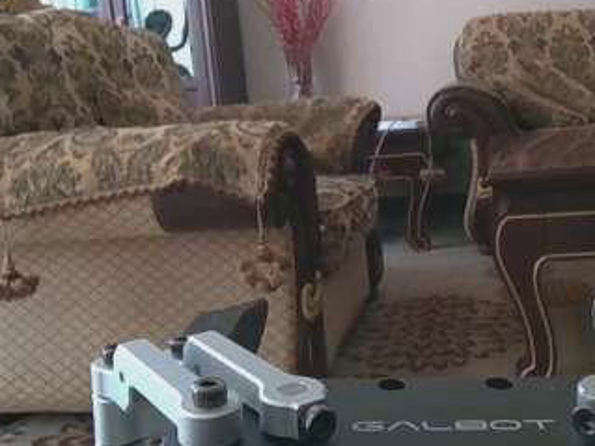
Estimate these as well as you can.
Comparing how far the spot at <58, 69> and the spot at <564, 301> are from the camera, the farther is the spot at <564, 301>.
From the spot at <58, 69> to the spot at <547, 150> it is 1.19 m.
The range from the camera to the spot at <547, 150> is 1.76 m.
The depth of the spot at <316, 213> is 1.64 m.
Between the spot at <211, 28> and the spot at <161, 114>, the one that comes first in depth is the spot at <161, 114>.
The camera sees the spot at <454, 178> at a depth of 3.25 m.
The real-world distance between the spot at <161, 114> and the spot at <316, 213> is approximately 0.62 m.
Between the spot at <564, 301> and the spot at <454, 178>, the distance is 1.20 m.
